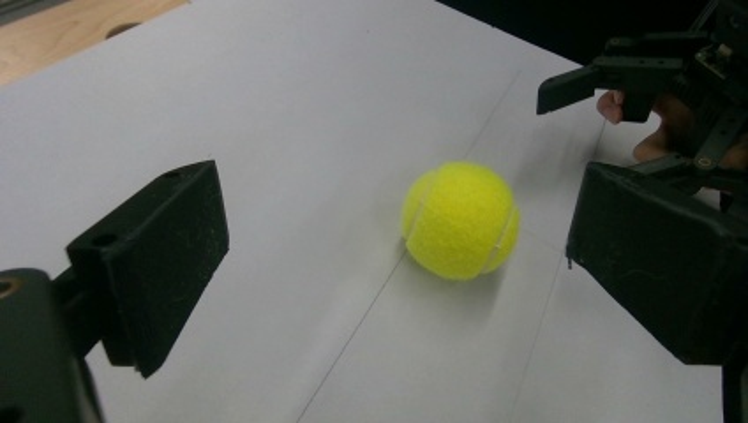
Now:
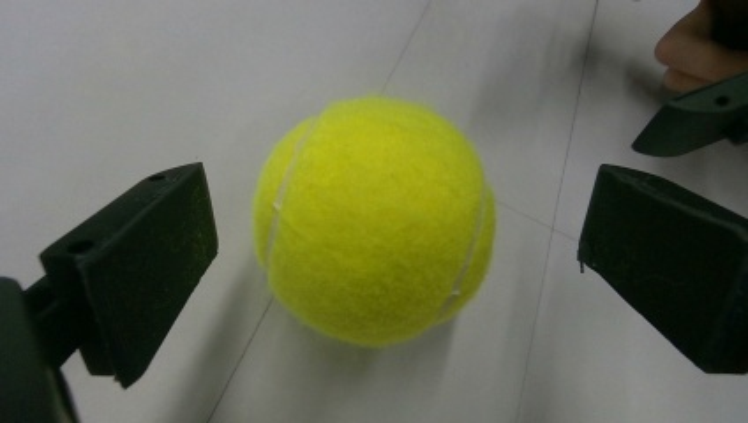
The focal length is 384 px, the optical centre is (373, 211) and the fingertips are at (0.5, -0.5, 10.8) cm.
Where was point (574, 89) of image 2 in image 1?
[583, 173]
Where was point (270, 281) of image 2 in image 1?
[410, 238]
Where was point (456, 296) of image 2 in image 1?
[497, 249]
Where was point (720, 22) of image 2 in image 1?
[671, 139]
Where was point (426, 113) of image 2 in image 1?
[487, 169]
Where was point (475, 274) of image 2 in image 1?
[509, 240]
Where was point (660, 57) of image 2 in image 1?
[636, 156]
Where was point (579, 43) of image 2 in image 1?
[589, 146]
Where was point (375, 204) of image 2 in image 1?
[465, 200]
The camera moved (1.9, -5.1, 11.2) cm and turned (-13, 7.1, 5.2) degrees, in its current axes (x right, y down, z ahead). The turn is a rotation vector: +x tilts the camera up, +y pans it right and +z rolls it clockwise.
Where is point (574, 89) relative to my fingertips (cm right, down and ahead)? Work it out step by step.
In image 1: (583, 173)
Lens distortion: small
Corrected for the turn = (583, 173) rotated by (13, -7.1, -5.2) degrees = (526, 69)
Parallax in x = 526 - 574 = -48 px
Pixels from centre = 526 - 373 = 153 px
Depth = (focal length × move right - pixels from centre × move ahead) / parallax = (384 × 1.9 - 153 × 11.2) / (-48) = (729.6 - 1713.6) / (-48) = -984 / (-48) = 20.5 cm
Right of the camera = (x - centre x) × depth / focal length = (574 - 373) × 20.5 / 384 = 10.7 cm
Down from the camera = (y - centre y) × depth / focal length = (89 - 211) × 20.5 / 384 = -6.5 cm
From the fingertips = (right, down, depth) - fingertips = (10.7, -6.5, 20.5) - (0.5, -0.5, 10.8) = (10.2, -6.0, 9.7) cm
Between the fingers? no
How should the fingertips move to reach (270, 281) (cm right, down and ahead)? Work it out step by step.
In image 1: (410, 238)
Lens distortion: small
Corrected for the turn = (410, 238) rotated by (13, -7.1, -5.2) degrees = (361, 149)
Parallax in y = 149 - 281 = -132 px
Pixels from centre = 149 - 211 = -62 px
Depth = (focal length × move down - pixels from centre × move ahead) / parallax = (384 × (-5.1) - (-62) × 11.2) / (-132) = (-1958.4 - (-694.4)) / (-132) = -1264 / (-132) = 9.6 cm
Right of the camera = (x - centre x) × depth / focal length = (270 - 373) × 9.6 / 384 = -2.6 cm
Down from the camera = (y - centre y) × depth / focal length = (281 - 211) × 9.6 / 384 = 1.8 cm
From the fingertips = (right, down, depth) - fingertips = (-2.6, 1.8, 9.6) - (0.5, -0.5, 10.8) = (-3.1, 2.3, -1.2) cm
Between the fingers? maybe
